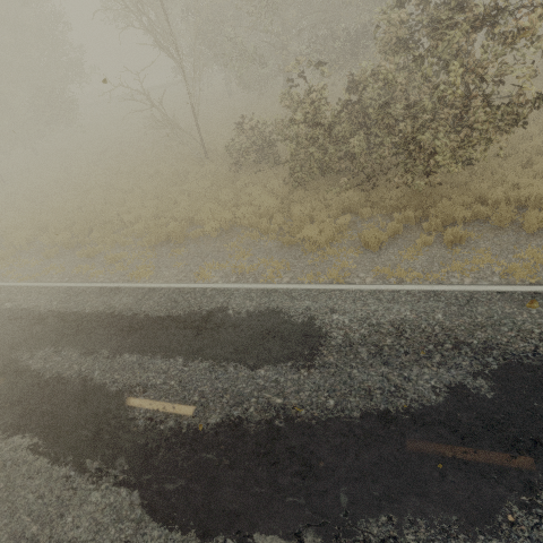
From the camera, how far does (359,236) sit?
10.1m

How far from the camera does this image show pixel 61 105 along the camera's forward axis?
24138 mm

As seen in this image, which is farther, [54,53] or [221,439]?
[54,53]

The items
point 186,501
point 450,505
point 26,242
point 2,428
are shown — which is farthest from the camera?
point 26,242

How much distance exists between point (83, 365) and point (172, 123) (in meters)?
10.9

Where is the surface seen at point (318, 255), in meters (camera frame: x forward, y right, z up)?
(9.92, 1.22, 0.44)

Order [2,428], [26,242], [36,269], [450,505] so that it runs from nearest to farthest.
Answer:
[450,505], [2,428], [36,269], [26,242]

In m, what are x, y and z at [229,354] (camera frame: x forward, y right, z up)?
(7.28, -0.89, -1.69)

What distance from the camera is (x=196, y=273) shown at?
10174 mm

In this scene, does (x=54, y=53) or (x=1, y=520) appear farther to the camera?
(x=54, y=53)

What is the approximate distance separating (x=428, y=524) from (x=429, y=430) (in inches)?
49.2

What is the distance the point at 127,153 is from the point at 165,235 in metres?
12.6

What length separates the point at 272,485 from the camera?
16.9 ft

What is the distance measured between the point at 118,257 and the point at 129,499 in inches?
323

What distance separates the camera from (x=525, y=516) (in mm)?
4462

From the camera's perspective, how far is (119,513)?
5167 millimetres

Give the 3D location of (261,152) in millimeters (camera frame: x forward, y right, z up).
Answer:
(15462, -475, 5036)

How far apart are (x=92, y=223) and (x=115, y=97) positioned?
32.6 meters

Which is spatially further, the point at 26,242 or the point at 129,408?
the point at 26,242

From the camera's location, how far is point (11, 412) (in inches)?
277

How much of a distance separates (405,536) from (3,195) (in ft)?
81.2

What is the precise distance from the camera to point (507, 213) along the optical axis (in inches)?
358

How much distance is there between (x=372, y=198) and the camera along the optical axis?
1103cm
